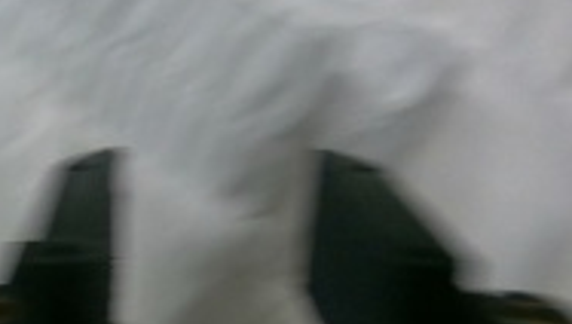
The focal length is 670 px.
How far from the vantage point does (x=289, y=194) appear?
0.208 metres

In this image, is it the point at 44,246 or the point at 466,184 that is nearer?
the point at 44,246

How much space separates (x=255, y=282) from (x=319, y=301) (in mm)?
87

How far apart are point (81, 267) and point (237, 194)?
135 mm

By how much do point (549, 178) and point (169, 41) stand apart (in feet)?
0.438

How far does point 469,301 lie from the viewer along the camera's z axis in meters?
0.081

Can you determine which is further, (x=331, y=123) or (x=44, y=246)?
(x=331, y=123)

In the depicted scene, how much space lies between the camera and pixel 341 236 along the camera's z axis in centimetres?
9.7

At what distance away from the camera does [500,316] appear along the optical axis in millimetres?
77

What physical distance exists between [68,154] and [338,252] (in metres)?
0.152

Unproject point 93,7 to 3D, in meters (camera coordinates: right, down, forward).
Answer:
(-0.078, -0.063, 0.263)

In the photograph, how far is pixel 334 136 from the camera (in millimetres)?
216

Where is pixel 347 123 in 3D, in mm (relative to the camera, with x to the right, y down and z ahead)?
(18, -12, 218)

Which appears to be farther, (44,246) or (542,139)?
(542,139)

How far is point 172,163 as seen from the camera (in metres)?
0.217

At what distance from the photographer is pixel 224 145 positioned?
8.55 inches

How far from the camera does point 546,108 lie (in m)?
0.222

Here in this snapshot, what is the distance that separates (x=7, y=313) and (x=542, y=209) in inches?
6.55

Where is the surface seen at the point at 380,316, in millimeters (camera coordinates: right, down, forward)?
(11, 19, 84)

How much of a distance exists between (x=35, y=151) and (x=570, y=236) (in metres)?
0.167

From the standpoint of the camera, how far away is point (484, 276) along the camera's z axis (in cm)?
18.8
